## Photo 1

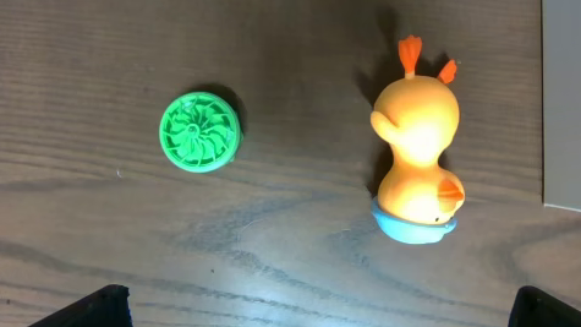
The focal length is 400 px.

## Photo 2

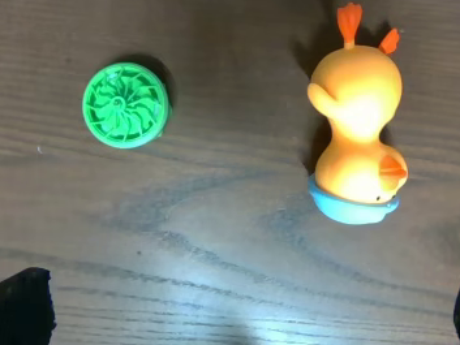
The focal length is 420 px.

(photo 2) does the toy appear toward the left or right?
Right.
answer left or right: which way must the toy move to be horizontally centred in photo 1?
Left.
